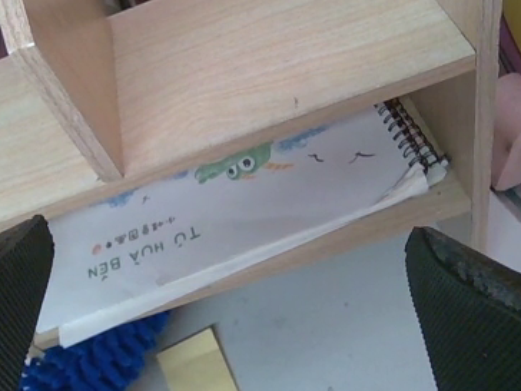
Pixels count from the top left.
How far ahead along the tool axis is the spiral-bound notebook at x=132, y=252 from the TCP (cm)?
12.5 centimeters
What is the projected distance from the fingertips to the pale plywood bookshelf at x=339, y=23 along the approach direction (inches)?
6.8 inches
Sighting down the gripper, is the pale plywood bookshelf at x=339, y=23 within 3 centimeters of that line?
no
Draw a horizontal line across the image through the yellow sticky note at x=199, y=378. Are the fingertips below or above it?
above
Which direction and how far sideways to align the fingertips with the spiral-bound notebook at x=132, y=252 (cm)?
7.1 centimeters left
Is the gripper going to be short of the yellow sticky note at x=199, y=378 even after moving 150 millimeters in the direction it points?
no
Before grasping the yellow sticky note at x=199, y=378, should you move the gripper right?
no
